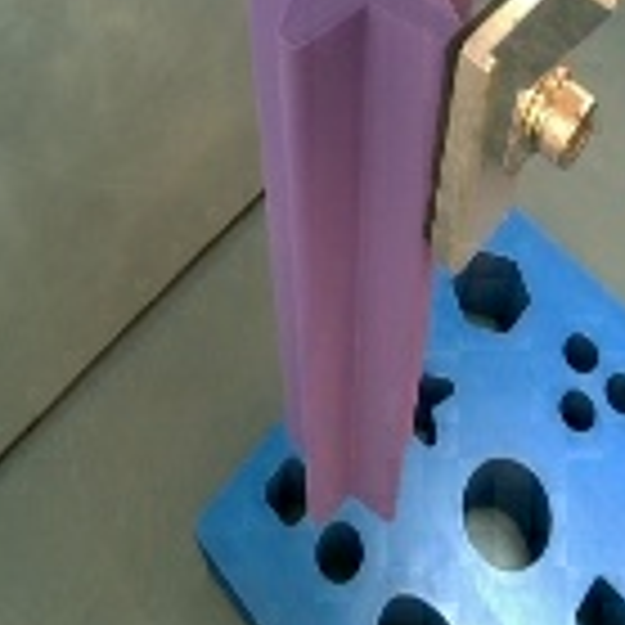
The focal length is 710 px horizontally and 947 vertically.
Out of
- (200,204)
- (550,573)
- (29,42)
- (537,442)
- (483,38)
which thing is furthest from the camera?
(200,204)

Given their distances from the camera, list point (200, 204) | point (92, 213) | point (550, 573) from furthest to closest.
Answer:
1. point (200, 204)
2. point (92, 213)
3. point (550, 573)

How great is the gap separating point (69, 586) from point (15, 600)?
2.9 centimetres

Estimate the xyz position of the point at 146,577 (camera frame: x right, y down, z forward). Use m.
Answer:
(-0.090, 0.108, 0.389)

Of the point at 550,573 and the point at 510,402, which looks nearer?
the point at 550,573

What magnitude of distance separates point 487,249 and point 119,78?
23.1 cm

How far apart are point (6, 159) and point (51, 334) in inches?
3.19

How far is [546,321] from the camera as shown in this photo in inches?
15.08

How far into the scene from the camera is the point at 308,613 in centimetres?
32.7

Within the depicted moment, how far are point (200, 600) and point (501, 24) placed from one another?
0.325 metres

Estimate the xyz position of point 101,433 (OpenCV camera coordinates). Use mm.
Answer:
(-125, 54, 425)

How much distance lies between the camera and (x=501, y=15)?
0.109 metres

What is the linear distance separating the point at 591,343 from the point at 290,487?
0.173m

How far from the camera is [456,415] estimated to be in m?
0.364

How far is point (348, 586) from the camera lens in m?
0.331

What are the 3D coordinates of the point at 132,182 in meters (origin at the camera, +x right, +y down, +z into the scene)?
(-0.110, -0.060, 0.436)

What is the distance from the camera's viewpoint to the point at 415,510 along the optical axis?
344 mm

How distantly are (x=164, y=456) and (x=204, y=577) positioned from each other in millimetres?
61

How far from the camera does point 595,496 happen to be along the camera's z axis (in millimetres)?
342

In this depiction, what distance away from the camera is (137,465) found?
416mm

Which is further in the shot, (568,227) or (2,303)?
(568,227)

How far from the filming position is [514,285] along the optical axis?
1.339 ft

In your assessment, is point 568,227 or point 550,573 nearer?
point 550,573
